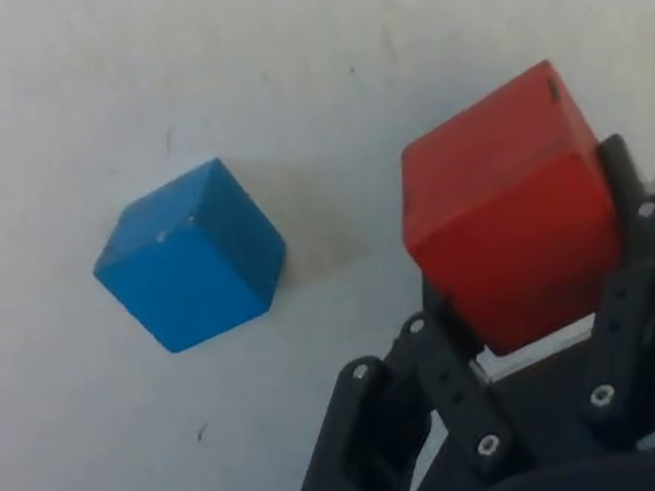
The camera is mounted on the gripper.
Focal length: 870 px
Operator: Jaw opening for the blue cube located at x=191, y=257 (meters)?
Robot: 0.067 m
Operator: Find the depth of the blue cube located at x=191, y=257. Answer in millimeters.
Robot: 332 mm
